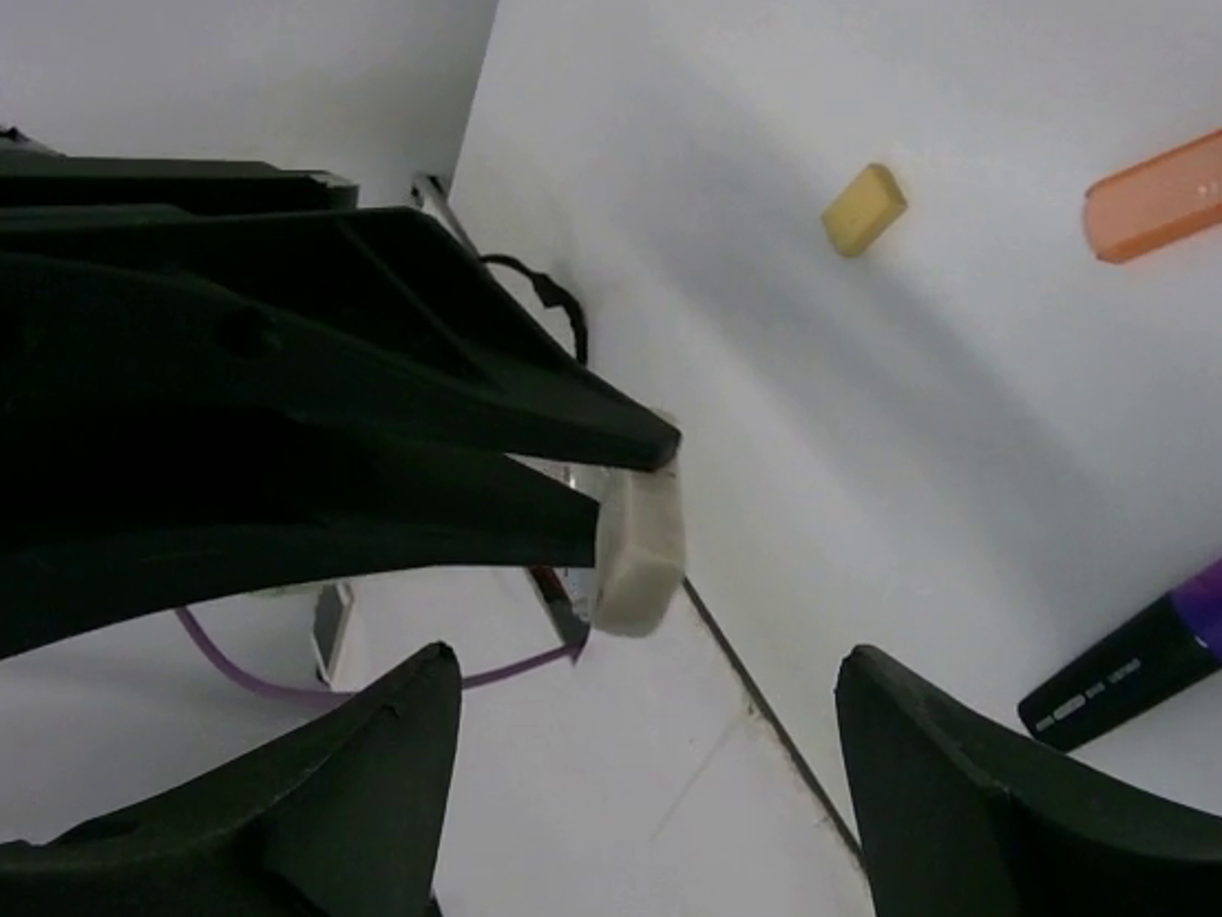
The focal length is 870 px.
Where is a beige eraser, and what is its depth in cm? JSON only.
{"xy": [862, 213], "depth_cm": 35.9}
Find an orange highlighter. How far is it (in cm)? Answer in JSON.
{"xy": [1196, 186], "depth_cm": 25.8}
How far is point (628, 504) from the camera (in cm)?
16.3
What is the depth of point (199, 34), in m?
0.62
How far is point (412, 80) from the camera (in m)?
0.71
